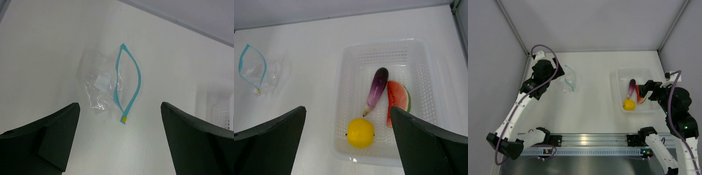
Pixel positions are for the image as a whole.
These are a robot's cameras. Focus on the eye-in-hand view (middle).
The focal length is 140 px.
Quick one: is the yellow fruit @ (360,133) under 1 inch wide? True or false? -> False.
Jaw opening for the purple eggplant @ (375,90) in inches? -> About 1.5 inches.
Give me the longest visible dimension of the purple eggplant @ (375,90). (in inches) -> About 6.0 inches.
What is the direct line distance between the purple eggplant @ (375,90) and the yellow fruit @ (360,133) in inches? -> About 5.5 inches.
